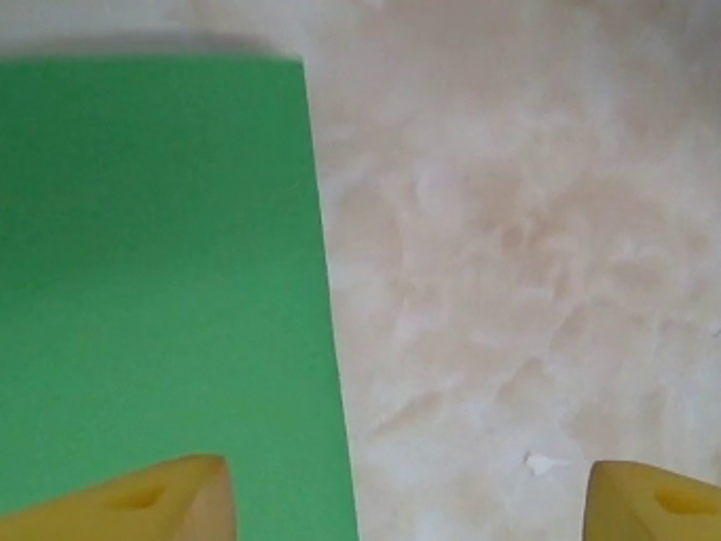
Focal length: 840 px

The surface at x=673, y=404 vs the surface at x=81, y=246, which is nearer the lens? The surface at x=81, y=246.
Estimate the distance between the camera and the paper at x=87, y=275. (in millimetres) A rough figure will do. 193 millimeters.
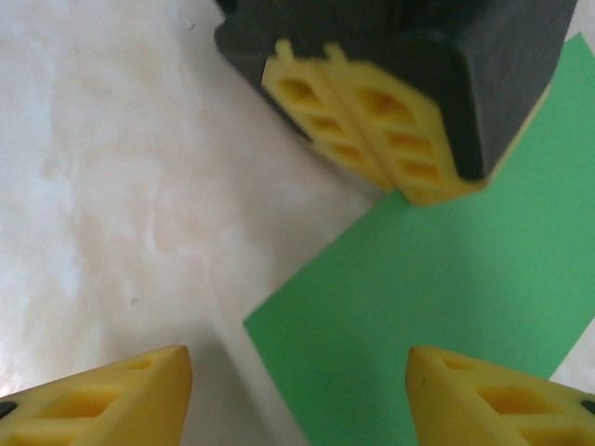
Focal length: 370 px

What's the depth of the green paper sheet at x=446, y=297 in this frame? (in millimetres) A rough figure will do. 121 millimeters.
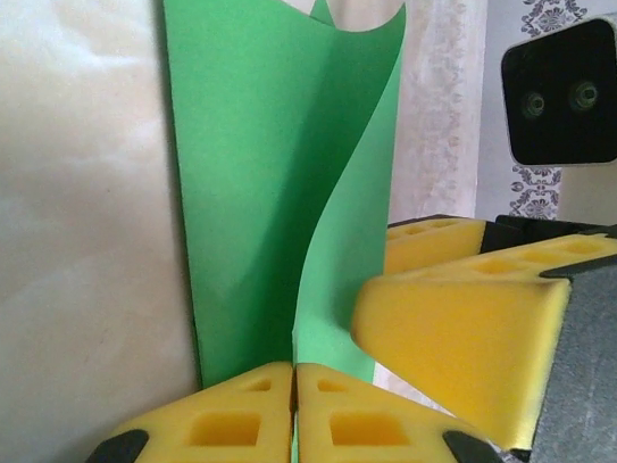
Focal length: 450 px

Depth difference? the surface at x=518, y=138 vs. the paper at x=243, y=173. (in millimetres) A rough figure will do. 76 millimeters.
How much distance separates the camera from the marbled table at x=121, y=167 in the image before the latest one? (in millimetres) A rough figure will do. 109 millimeters.
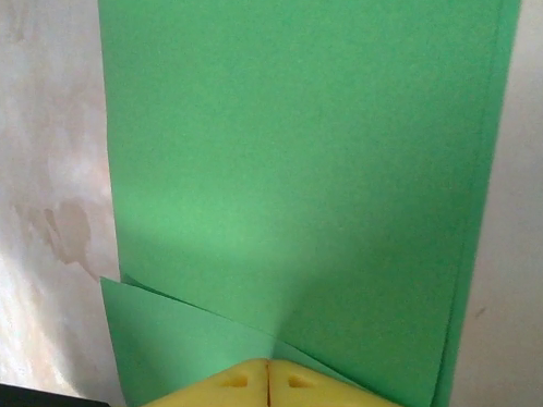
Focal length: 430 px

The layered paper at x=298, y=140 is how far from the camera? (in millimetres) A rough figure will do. 79 millimeters.
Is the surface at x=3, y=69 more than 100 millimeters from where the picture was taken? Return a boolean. True
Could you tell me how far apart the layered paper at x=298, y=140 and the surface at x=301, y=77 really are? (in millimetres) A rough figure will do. 11 millimeters.
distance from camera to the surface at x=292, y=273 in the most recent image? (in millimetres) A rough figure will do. 85 millimeters.
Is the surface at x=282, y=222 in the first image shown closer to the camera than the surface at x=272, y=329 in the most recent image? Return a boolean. False
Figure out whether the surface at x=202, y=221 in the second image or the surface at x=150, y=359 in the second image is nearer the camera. The surface at x=150, y=359 in the second image.
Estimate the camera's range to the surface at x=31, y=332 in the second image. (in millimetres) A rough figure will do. 95 millimeters.
